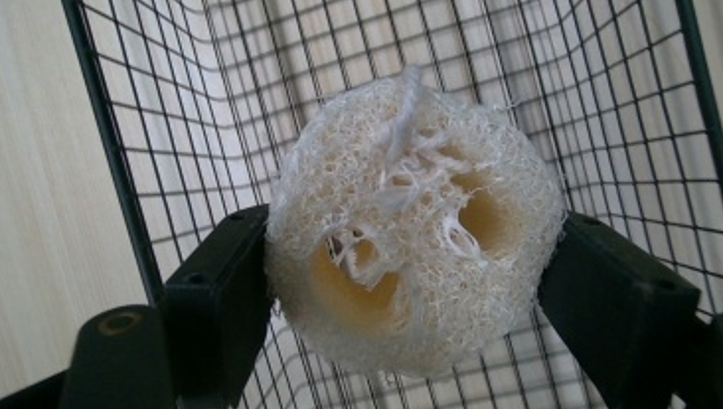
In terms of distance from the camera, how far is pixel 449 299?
0.075 metres

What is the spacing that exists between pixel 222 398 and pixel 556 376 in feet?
0.529

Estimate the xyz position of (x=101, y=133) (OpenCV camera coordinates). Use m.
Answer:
(-0.068, -0.019, 0.112)

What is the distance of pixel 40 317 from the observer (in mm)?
209

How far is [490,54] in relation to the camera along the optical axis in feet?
0.579

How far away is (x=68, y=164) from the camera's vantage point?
0.201m

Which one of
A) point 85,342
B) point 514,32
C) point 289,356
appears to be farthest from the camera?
point 289,356

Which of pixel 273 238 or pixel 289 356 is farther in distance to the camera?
pixel 289 356

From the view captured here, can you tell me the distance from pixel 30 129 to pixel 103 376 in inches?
7.92

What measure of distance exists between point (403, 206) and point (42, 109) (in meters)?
0.208

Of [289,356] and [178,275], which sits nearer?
[178,275]

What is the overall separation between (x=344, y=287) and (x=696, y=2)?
7.32 inches

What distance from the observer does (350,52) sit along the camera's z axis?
0.183 m

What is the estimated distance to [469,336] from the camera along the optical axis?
0.077 meters

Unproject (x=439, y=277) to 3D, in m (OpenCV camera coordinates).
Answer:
(0.014, 0.013, 0.074)

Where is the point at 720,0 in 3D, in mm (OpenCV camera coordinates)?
(140, -79, 165)

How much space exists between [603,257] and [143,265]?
0.355 ft

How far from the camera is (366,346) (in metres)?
0.076

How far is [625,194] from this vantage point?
0.572 ft

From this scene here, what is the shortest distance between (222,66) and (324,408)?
0.528 feet

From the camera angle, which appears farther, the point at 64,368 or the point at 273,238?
the point at 64,368

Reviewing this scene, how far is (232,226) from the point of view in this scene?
8.8 cm

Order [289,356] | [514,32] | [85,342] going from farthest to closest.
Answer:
[289,356]
[514,32]
[85,342]
